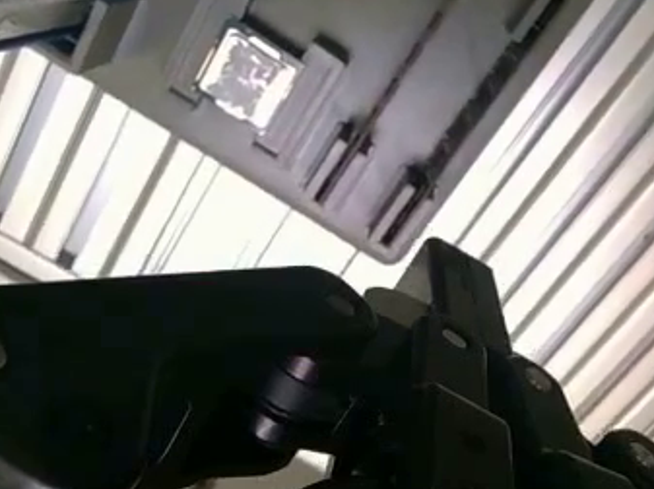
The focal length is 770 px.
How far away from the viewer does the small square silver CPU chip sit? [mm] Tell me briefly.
Roughly 327 millimetres.

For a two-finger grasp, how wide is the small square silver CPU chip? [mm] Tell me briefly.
Something like 35 millimetres.

